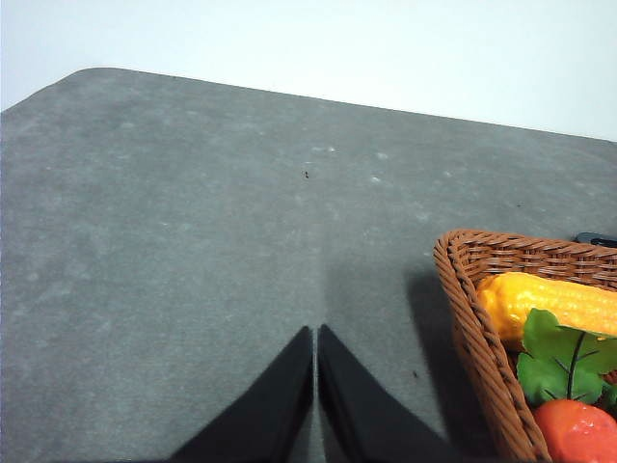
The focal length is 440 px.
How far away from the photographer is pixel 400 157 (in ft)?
1.86

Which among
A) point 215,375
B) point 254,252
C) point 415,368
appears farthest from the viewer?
point 254,252

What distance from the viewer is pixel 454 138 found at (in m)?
0.66

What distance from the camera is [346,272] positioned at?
34.9 centimetres

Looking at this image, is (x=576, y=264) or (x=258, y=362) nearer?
(x=258, y=362)

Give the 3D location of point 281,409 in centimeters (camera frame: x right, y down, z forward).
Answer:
(-0.7, 3.3, 8.2)

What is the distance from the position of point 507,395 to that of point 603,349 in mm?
63

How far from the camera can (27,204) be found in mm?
358

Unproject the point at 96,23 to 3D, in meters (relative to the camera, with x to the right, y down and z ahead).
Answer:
(-0.334, -0.309, 0.656)

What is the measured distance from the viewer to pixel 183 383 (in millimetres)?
243

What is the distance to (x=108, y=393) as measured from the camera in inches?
9.09

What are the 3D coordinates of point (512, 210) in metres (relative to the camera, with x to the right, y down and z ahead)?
(0.212, -0.022, 0.486)

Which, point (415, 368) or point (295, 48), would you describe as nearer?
point (415, 368)

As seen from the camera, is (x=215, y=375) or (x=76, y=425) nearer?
(x=76, y=425)

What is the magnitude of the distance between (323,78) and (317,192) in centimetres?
33.1

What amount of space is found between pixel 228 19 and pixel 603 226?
22.59 inches

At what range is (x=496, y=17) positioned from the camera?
0.67m

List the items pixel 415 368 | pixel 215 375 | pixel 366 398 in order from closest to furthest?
1. pixel 366 398
2. pixel 215 375
3. pixel 415 368

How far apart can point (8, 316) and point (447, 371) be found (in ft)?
0.89

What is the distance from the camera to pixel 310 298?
31.7cm

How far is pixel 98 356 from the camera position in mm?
249

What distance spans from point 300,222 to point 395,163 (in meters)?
0.20

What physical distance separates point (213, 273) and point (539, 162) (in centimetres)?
51.1
